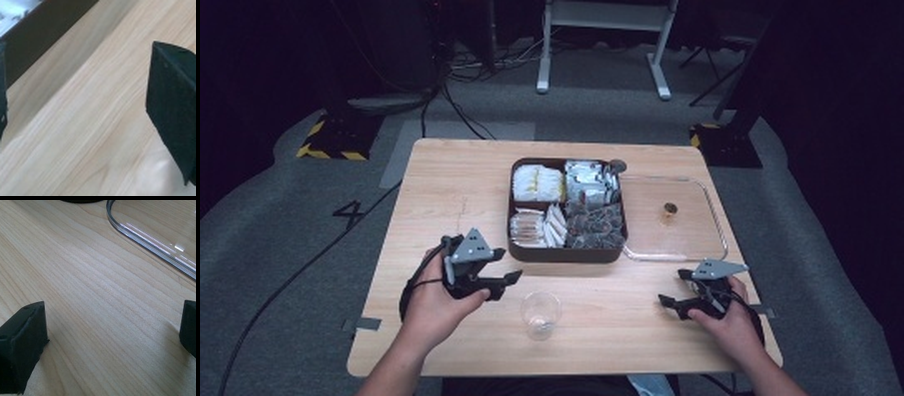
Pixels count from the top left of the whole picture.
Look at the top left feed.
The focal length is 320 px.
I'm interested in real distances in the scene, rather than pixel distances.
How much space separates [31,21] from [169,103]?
147 mm

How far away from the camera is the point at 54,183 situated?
0.220 m

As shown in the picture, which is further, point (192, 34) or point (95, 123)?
point (192, 34)

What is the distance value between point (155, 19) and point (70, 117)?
0.451 ft

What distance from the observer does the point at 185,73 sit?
92 mm

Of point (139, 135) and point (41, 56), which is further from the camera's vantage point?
point (41, 56)

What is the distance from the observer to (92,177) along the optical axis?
22.7cm

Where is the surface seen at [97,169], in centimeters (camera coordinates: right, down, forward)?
(-0.1, 5.0, 23.0)

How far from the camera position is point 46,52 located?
27.5 centimetres

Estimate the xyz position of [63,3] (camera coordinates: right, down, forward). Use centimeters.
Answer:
(-2.8, -7.5, 24.8)

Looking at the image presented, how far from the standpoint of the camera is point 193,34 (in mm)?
312

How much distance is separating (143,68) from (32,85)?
9.8 centimetres

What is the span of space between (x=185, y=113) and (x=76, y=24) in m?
0.222

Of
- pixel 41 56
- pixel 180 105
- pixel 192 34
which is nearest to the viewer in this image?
pixel 180 105

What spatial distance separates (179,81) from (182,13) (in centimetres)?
25.1

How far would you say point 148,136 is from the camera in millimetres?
250

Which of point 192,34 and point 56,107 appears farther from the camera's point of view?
point 192,34

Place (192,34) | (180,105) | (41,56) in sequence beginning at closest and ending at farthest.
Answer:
(180,105), (41,56), (192,34)

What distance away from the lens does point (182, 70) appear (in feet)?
0.307

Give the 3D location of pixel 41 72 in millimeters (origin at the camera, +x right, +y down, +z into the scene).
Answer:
(-48, -22, 264)

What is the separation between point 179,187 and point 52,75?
0.419 feet

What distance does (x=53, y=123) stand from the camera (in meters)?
0.242

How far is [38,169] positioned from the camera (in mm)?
223
